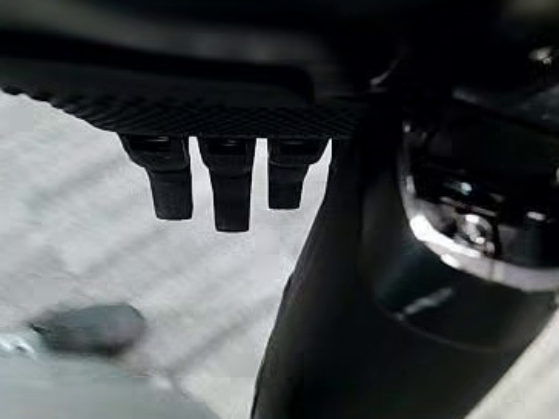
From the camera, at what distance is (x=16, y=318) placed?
52.0 cm

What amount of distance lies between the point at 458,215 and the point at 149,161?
0.085 meters

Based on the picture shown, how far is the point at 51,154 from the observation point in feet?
1.869

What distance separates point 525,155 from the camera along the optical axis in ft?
0.221

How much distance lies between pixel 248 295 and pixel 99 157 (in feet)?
0.832

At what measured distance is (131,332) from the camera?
0.535 meters

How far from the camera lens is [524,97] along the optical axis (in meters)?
0.064

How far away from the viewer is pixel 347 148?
0.260 feet

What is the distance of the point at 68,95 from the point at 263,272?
21.11 inches

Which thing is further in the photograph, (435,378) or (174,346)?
(174,346)

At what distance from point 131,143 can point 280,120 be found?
0.149 ft

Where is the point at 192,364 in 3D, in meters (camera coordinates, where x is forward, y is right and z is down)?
(0.554, -0.104, 0.187)

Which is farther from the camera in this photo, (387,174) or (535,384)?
(535,384)

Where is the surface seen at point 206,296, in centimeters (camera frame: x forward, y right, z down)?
(57.4, -9.1, 10.9)

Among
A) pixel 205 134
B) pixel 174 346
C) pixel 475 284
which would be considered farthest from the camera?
pixel 174 346

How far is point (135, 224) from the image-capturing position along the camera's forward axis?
57.2 centimetres

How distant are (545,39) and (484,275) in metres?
0.030

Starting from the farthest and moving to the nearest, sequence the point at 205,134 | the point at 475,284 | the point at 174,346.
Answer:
the point at 174,346 → the point at 205,134 → the point at 475,284

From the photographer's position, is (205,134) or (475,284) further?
(205,134)

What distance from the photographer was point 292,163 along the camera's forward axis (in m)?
0.126

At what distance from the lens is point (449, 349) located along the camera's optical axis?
6.7 cm

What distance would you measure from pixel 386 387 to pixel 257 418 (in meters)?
0.046

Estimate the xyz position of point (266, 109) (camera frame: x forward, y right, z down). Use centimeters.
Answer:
(7.5, -0.2, -1.6)
